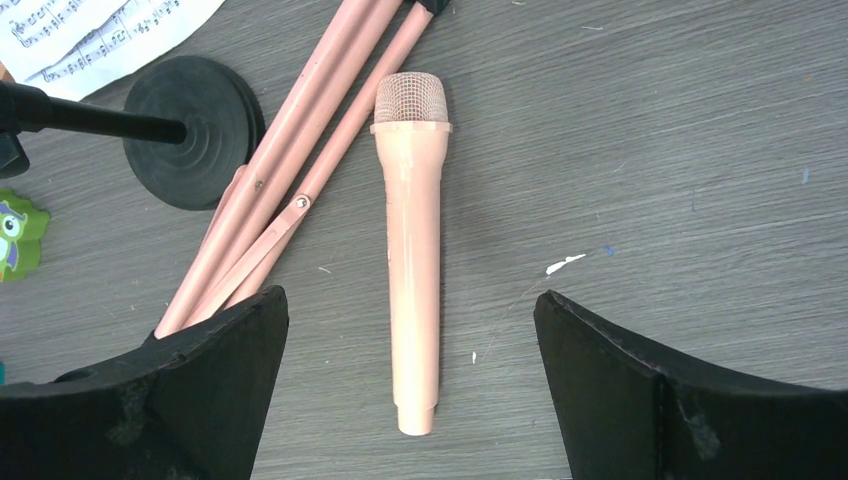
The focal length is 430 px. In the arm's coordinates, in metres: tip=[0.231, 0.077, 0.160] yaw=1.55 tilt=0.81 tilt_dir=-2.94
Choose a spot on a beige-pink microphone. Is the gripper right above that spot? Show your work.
Beige-pink microphone: at (410, 129)
Spot straight below the gripper: (463, 252)
Gap right in the picture ≈ -0.025 m
Gap up in the picture ≈ 0.075 m
Picture right, in the arm's axes = (cos(yaw), sin(yaw)) = (cos(1.55), sin(1.55)) = (0.021, 1.000)
Picture up, in the arm's axes = (-sin(yaw), cos(yaw)) = (-1.000, 0.021)
Move = gap right × picture right + gap up × picture up = -0.025 × (0.021, 1.000) + 0.075 × (-1.000, 0.021) = (-0.076, -0.023) m
Target = tip + move = (0.231, 0.077) + (-0.076, -0.023) = (0.155, 0.054) m
Length of the move = √((-0.076)² + (-0.023)²) = 0.079 m
Lined up (within 0.02 m)? 0.079 ≥ 0.02, so no
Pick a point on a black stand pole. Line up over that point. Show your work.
Black stand pole: at (189, 122)
Spot straight below the gripper: (463, 252)
Gap right in the picture ≈ -0.190 m
Gap up in the picture ≈ 0.091 m
Picture right, in the arm's axes = (cos(yaw), sin(yaw)) = (cos(1.55), sin(1.55)) = (0.021, 1.000)
Picture up, in the arm's axes = (-sin(yaw), cos(yaw)) = (-1.000, 0.021)
Move = gap right × picture right + gap up × picture up = -0.190 × (0.021, 1.000) + 0.091 × (-1.000, 0.021) = (-0.095, -0.188) m
Target = tip + move = (0.231, 0.077) + (-0.095, -0.188) = (0.136, -0.111) m
Length of the move = √((-0.095)² + (-0.188)²) = 0.211 m
Already lined up (within 0.02 m)? 0.211 ≥ 0.02, so no
